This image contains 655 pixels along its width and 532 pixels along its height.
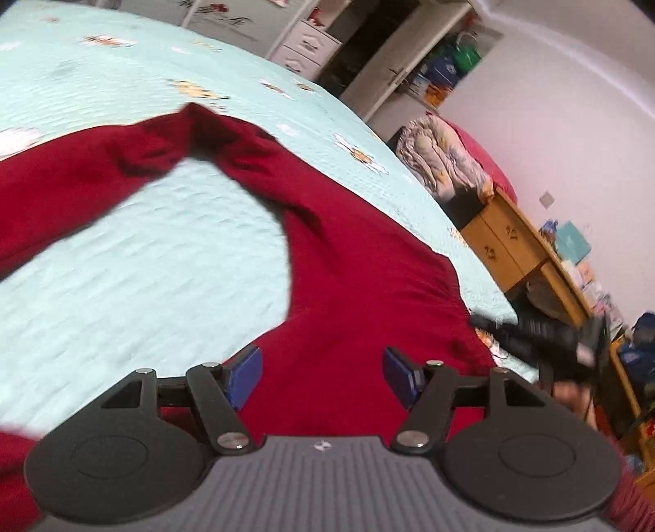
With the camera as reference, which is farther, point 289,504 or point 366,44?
point 366,44

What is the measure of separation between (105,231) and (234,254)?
119mm

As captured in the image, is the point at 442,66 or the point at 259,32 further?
the point at 442,66

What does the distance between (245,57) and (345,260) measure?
3.588ft

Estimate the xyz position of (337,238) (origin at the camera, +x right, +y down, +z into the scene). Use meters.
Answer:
(0.019, -0.049, 0.383)

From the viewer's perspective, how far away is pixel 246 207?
0.328 m

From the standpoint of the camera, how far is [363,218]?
496 millimetres

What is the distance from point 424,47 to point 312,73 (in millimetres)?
1025

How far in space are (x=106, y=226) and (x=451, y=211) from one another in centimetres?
156.0

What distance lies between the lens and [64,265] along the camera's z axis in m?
0.153

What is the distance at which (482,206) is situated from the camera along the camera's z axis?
1428 millimetres

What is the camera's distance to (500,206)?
4.454 feet

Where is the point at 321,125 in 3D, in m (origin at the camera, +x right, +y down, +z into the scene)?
(-0.003, -0.435, 0.799)

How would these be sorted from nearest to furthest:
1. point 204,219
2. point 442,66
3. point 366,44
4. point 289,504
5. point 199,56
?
point 289,504, point 204,219, point 199,56, point 442,66, point 366,44

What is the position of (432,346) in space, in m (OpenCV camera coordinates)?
(0.139, 0.088, 0.362)

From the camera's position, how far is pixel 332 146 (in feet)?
2.345

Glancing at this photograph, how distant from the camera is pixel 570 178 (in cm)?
143.9

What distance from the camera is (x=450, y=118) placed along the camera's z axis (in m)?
2.171

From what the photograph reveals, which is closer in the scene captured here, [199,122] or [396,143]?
[199,122]

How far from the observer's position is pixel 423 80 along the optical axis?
2.365 m

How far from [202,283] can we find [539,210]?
2.123 meters

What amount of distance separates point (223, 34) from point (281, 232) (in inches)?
85.22

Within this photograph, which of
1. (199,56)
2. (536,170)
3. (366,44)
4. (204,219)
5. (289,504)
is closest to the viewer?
(289,504)
